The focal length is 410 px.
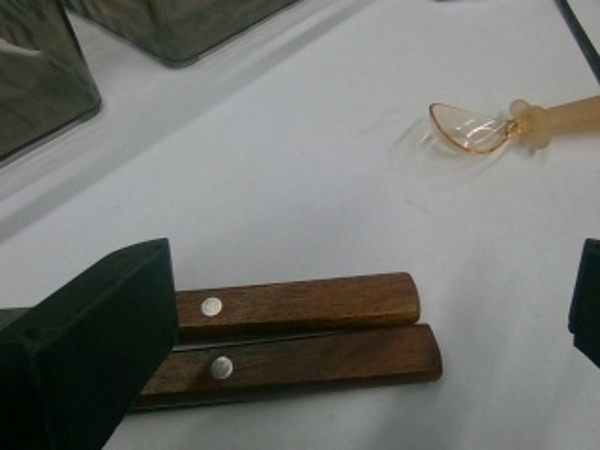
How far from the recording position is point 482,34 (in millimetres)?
233

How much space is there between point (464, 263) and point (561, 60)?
0.531ft

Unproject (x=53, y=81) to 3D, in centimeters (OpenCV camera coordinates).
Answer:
(-9.2, -5.4, 16.1)

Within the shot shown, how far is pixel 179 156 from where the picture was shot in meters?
0.170

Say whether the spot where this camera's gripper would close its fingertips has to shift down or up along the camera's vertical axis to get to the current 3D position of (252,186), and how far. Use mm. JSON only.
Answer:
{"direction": "up", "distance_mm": 23}

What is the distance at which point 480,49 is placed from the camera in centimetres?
22.3

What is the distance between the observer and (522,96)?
0.654 feet

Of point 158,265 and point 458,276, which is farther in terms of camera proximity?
point 458,276

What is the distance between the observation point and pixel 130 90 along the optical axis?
0.193 metres

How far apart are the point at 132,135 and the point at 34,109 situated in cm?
3.4

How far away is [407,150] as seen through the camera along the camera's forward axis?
0.175 metres

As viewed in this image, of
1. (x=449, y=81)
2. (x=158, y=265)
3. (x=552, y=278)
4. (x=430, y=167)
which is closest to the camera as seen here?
(x=158, y=265)

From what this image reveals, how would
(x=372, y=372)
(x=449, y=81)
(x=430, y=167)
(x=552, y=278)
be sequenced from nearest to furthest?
(x=372, y=372)
(x=552, y=278)
(x=430, y=167)
(x=449, y=81)

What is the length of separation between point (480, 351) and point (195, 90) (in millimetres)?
163

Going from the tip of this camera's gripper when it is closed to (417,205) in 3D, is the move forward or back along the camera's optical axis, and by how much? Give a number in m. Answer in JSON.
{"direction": "forward", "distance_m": 0.045}

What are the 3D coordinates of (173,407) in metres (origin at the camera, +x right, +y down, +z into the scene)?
(-0.034, 0.050, 0.115)

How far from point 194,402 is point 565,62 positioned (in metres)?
0.252

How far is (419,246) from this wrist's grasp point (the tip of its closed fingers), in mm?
41

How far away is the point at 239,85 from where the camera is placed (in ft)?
0.648

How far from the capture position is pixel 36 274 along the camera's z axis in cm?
13.8

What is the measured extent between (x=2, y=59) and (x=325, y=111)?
119mm

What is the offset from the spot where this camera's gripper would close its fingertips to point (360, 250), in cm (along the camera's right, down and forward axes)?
(0.2, 0.2, 3.2)

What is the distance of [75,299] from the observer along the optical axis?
6.5cm

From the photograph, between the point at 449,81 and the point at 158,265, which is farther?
the point at 449,81

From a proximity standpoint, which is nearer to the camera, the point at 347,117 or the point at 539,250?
the point at 539,250

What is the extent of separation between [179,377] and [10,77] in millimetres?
120

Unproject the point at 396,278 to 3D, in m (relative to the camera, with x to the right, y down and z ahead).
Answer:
(0.030, 0.016, 0.123)
